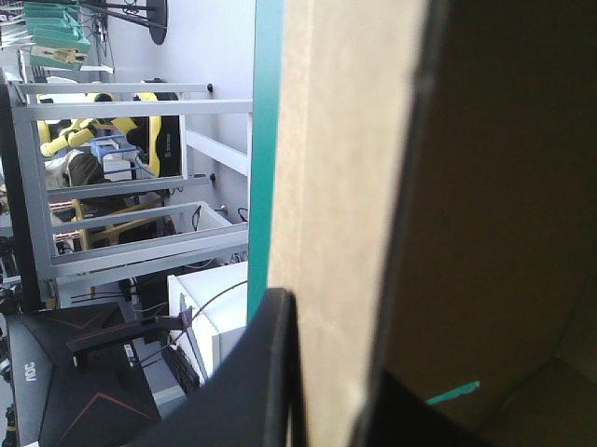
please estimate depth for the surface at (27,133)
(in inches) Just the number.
55.4

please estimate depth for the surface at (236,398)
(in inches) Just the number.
2.8

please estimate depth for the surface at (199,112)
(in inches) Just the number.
65.9

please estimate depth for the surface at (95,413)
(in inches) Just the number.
49.6

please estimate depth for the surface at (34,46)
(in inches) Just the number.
109.0

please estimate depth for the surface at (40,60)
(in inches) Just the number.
111.4

